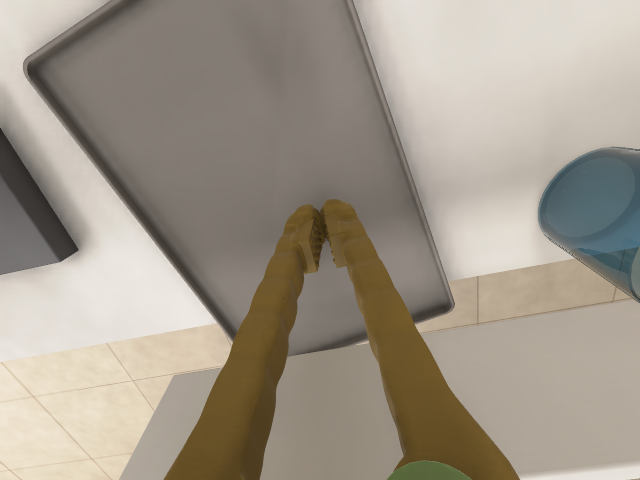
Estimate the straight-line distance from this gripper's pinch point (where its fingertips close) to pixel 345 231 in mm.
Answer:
39

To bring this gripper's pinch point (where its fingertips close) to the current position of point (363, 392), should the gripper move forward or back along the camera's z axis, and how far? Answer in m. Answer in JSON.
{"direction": "forward", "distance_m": 0.027}

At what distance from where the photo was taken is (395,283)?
0.32 metres

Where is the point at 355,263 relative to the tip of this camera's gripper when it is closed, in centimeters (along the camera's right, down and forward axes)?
(1.2, 1.8, -6.0)

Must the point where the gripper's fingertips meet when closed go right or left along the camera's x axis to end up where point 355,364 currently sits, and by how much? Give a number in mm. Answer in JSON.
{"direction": "right", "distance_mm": 24}

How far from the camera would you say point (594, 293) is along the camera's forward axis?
53.69 inches

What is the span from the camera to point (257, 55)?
229 mm

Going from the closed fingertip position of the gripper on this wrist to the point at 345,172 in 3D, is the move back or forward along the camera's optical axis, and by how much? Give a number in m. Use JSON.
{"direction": "forward", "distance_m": 0.094}

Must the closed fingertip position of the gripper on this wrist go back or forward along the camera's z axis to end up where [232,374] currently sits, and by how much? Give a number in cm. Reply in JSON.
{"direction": "back", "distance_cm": 9.6}

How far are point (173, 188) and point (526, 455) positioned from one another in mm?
307

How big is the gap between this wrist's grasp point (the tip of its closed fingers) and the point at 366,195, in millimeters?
115

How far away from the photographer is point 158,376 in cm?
160.7

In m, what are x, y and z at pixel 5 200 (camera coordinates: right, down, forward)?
(-0.267, -0.034, 0.257)

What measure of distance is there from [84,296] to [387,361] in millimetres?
378

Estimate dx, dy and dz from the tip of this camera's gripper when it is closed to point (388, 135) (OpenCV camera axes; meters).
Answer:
(0.056, -0.078, 0.079)

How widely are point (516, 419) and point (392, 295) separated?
0.14m

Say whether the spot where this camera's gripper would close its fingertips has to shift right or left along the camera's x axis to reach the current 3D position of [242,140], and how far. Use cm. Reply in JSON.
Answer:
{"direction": "left", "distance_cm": 6.7}

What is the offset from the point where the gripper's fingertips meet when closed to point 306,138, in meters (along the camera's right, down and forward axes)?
(-0.013, -0.076, 0.082)

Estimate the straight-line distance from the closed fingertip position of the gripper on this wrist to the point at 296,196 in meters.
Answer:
0.11

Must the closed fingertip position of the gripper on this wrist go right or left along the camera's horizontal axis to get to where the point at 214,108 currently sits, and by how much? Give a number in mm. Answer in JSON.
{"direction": "left", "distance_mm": 87}
